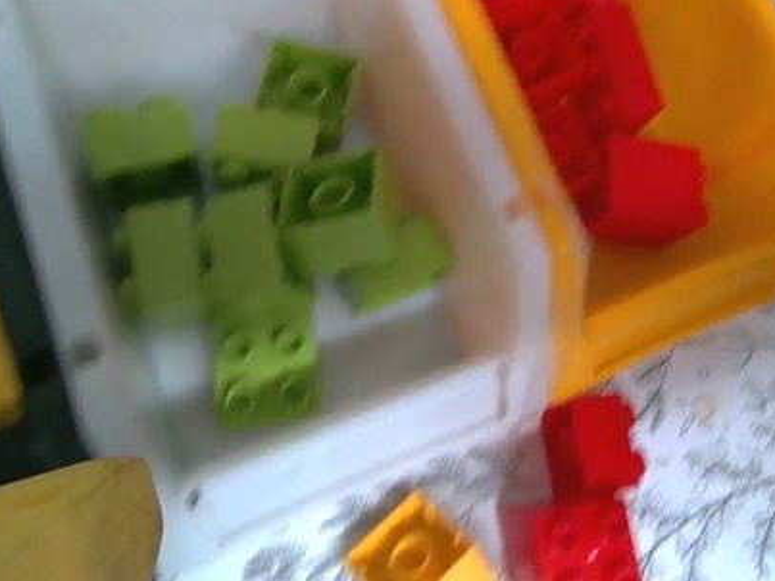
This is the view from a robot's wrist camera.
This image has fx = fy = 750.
After a horizontal flip of the picture, would the orange-yellow lego @ column 422, row 568 sit further to the left or right than the red lego @ column 593, row 456? Format: JSON
=> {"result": "right"}
If one person said the green brick @ column 341, row 212 is left of the red lego @ column 593, row 456 and another said the red lego @ column 593, row 456 is left of the green brick @ column 341, row 212, which claim would be wrong, the second claim or the first claim? Format: JSON
=> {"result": "the second claim"}
Plotting raw top-origin pixel (x, y) centers on a standard y-up chart, which point sits nearer the chart's bottom, the green brick @ column 341, row 212 or the red lego @ column 593, row 456? Format: JSON
=> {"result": "the green brick"}
